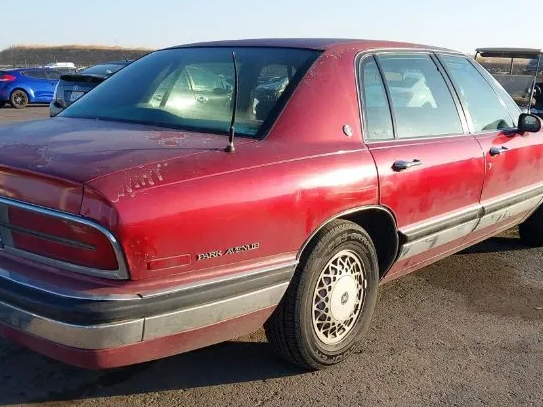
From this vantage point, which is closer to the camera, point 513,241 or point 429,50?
point 429,50

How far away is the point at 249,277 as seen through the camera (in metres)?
2.78

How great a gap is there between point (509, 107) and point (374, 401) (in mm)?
2805

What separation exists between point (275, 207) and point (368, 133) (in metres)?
0.89

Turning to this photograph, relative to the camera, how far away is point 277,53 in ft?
11.9

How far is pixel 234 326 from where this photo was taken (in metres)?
2.84

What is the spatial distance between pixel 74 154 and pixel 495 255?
12.6 feet

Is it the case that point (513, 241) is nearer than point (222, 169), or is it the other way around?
point (222, 169)

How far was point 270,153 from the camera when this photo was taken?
294cm

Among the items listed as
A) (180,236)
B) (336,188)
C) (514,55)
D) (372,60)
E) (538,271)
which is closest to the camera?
(180,236)

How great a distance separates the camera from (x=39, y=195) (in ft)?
8.33

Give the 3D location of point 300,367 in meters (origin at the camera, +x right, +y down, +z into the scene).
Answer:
(0.14, 0.81, 3.31)

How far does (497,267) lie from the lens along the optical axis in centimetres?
514

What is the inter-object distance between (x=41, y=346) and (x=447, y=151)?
8.19ft

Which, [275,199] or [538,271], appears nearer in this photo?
[275,199]

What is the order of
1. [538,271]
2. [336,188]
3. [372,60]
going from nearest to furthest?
[336,188] → [372,60] → [538,271]

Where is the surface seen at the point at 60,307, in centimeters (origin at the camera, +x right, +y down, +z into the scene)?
(-76, 37, 241)

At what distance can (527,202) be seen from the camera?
4998 millimetres

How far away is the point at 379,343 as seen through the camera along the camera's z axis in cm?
370

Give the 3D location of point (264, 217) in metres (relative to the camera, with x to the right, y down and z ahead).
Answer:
(-0.03, 0.06, 2.79)

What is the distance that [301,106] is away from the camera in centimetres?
323

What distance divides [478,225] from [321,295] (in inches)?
62.7

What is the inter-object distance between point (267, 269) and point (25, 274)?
3.18 ft
